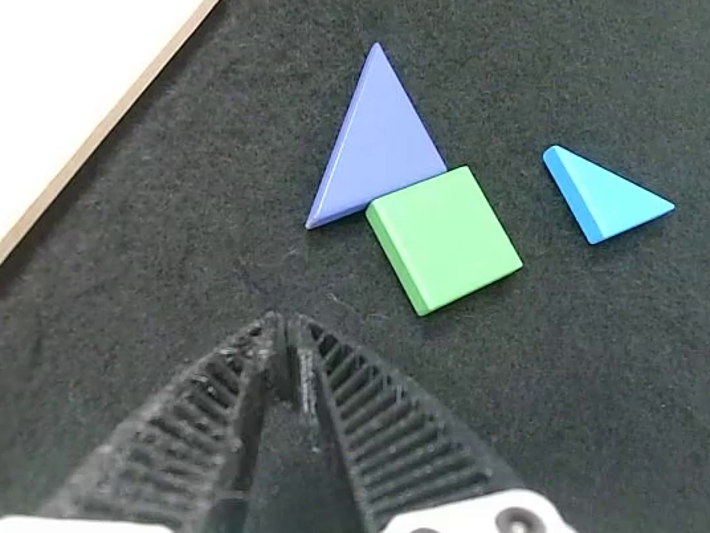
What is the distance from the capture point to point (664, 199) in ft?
0.673

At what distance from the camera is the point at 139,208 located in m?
0.160

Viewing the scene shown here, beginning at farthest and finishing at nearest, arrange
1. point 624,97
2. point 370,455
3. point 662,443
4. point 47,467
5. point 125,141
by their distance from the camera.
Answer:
point 624,97 > point 662,443 > point 125,141 > point 47,467 > point 370,455

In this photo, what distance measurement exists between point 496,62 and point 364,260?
0.299 ft

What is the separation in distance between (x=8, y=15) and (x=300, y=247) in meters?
0.103

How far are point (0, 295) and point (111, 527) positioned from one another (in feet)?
0.299

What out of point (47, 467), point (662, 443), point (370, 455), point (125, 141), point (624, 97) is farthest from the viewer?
point (624, 97)

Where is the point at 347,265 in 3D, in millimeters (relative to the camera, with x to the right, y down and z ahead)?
(-2, 0, 172)

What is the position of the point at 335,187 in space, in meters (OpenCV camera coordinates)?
(-0.006, -0.023, 0.173)

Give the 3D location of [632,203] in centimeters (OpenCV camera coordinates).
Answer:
(9.1, -2.1, 20.1)

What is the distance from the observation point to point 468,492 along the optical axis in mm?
89

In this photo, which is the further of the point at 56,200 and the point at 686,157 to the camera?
the point at 686,157

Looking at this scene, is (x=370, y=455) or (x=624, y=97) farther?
(x=624, y=97)

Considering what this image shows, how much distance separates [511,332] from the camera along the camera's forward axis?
0.181m

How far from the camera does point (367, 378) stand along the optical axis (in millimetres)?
116

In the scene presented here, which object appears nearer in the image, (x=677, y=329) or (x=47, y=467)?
(x=47, y=467)

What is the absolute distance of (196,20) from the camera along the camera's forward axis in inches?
7.04

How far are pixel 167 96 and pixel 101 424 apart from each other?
92mm

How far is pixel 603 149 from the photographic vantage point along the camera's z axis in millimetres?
213

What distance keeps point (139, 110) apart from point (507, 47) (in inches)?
5.07

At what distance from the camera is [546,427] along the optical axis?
0.576 feet

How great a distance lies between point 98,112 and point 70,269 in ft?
0.144

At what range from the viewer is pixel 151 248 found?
0.518 feet
